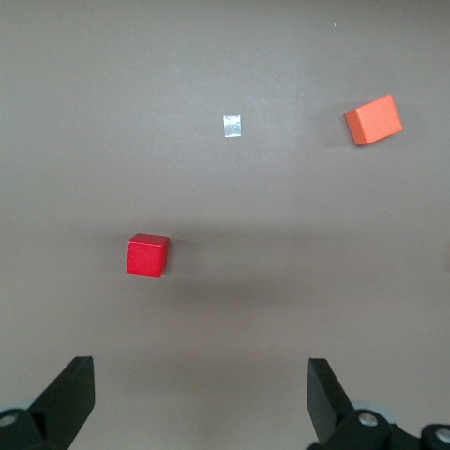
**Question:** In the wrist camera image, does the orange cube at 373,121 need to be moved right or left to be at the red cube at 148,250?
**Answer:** left

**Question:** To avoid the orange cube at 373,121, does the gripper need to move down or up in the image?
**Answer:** down

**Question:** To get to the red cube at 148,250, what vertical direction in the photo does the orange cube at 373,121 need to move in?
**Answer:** down

